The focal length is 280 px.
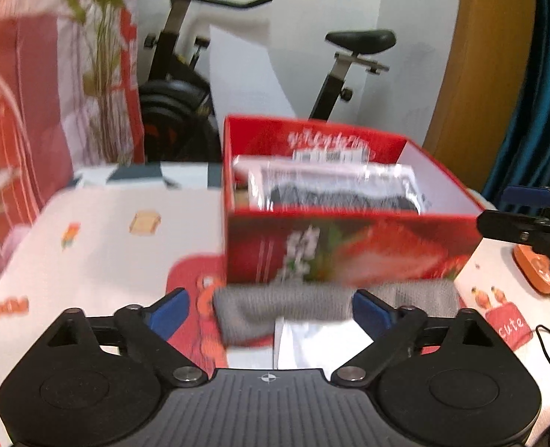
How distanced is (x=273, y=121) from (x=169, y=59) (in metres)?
0.63

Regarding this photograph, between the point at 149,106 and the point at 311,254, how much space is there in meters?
0.85

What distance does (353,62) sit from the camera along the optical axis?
0.81 metres

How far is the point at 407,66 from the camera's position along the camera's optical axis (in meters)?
0.80

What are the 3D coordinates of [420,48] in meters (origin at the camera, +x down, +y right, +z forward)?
(-0.591, 0.495, 0.708)

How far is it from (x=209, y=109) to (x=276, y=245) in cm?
76.9

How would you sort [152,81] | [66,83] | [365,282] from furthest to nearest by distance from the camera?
1. [152,81]
2. [66,83]
3. [365,282]

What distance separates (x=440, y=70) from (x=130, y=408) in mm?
938

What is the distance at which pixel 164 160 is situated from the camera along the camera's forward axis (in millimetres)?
938

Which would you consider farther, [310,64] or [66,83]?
[310,64]

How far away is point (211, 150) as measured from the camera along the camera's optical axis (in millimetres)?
927

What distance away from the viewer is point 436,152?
71.2 centimetres

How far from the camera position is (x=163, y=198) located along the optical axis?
1.340 feet

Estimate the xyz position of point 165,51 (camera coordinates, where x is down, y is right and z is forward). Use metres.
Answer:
(-0.558, -0.350, 0.721)

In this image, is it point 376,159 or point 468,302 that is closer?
point 468,302

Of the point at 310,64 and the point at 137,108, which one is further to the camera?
the point at 310,64

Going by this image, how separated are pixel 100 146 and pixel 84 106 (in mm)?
119

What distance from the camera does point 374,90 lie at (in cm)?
105.2

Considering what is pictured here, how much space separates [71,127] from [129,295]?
0.37 metres

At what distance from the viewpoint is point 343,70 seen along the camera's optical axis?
834 mm

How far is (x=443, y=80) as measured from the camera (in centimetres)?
62.4

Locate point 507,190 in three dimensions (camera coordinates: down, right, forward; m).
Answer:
(-0.118, 0.825, 0.724)

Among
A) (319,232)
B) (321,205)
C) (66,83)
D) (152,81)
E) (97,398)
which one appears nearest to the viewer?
(97,398)
